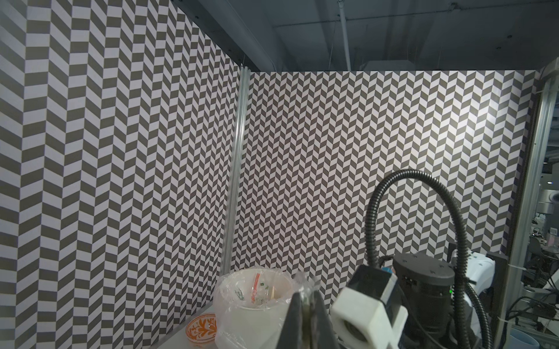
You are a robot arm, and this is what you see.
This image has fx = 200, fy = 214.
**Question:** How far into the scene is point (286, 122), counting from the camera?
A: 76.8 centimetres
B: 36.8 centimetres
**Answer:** A

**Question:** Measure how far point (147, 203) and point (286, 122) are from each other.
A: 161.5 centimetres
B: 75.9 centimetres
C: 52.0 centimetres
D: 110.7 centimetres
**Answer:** C

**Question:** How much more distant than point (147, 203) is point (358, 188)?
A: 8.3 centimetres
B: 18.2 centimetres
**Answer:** B

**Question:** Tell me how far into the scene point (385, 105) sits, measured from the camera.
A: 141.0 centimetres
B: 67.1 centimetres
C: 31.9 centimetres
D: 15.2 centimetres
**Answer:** B

